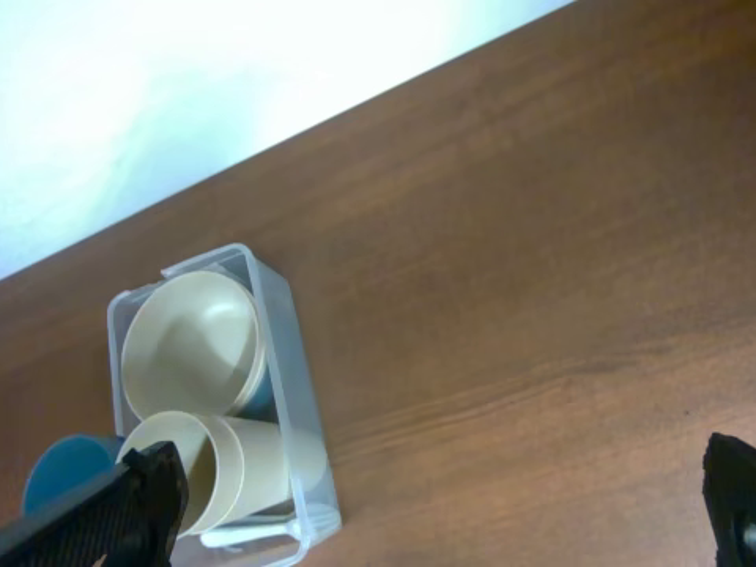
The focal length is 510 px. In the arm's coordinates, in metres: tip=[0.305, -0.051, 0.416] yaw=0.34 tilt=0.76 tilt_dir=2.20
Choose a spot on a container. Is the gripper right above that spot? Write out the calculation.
Container: at (293, 410)
Going straight down, the gripper lands at: (549, 444)
Gap right in the image ≈ -0.239 m
Gap up in the image ≈ 0.030 m
Image right, in the arm's axes = (cos(yaw), sin(yaw)) = (cos(0.34), sin(0.34)) = (0.943, 0.333)
Image up, in the arm's axes = (-sin(yaw), cos(yaw)) = (-0.333, 0.943)
Move = gap right × image right + gap up × image up = -0.239 × (0.943, 0.333) + 0.030 × (-0.333, 0.943) = (-0.235, -0.051) m
New position = tip + move = (0.305, -0.051) + (-0.235, -0.051) = (0.070, -0.102) m
Length of the move = √((-0.235)² + (-0.051)²) = 0.240 m
Lined up (within 0.02 m)? 0.240 ≥ 0.02, so no
